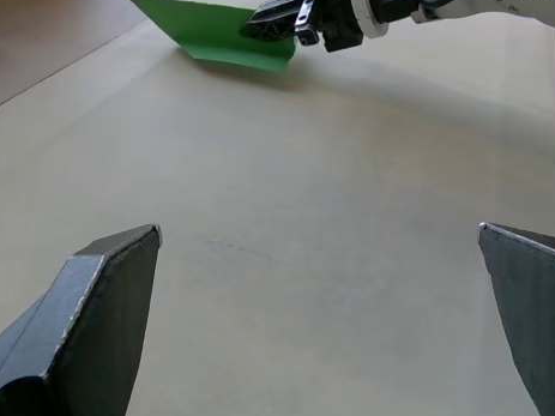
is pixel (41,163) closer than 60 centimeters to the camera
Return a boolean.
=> True
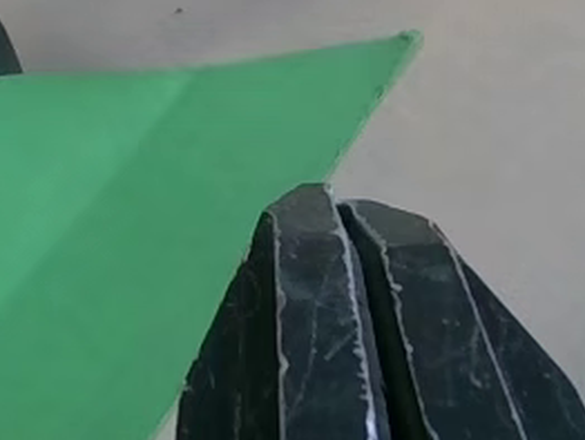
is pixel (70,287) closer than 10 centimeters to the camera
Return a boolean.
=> False
